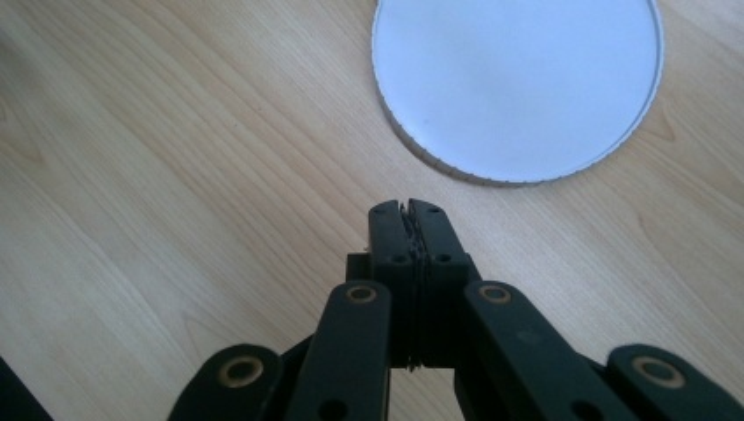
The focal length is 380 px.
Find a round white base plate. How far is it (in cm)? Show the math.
Location: (516, 83)
Opposite edges: (379, 92), (655, 92)
Apparent size = 655 - 379 = 276 px
True size ≈ 15.8 cm
Distance = focal length * true size / apparent size = 380 * 15.8 / 276 = 21.8 cm
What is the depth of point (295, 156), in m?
0.238
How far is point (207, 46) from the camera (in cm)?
24.8
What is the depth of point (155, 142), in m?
0.244
